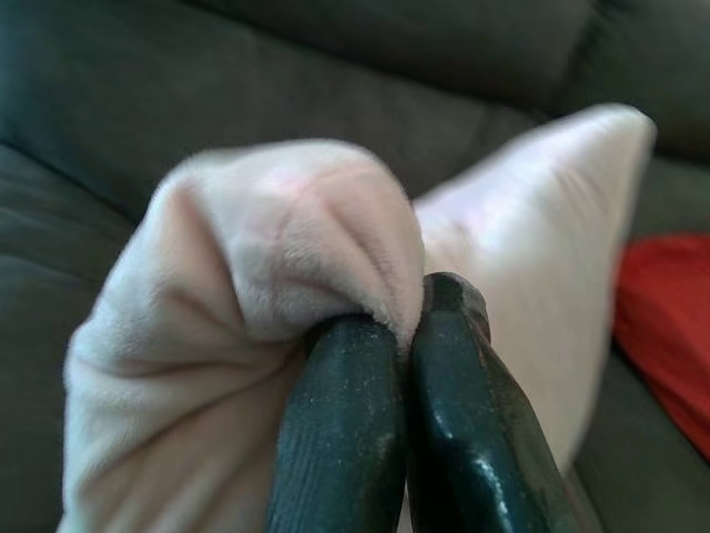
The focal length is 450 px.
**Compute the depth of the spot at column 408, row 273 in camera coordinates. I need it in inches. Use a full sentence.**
The range from the camera to the spot at column 408, row 273 is 2.9 inches.

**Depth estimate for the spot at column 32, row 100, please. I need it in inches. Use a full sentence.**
Seen from the camera, the spot at column 32, row 100 lies at a depth of 16.5 inches.

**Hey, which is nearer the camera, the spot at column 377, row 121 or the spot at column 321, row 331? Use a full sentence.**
Checking the spot at column 377, row 121 against the spot at column 321, row 331, the one with less depth is the spot at column 321, row 331.

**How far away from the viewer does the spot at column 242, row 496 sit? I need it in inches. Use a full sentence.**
The spot at column 242, row 496 sits 3.7 inches from the camera.

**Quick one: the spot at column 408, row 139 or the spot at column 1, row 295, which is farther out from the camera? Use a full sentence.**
As for the spot at column 1, row 295 and the spot at column 408, row 139, the farther away is the spot at column 408, row 139.

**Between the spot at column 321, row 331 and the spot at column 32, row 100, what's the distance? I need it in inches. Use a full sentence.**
In the real scene, the spot at column 321, row 331 and the spot at column 32, row 100 are separated by 19.1 inches, point to point.

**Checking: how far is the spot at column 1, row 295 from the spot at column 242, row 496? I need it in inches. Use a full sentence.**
In the real scene, the spot at column 1, row 295 and the spot at column 242, row 496 are separated by 13.2 inches, point to point.

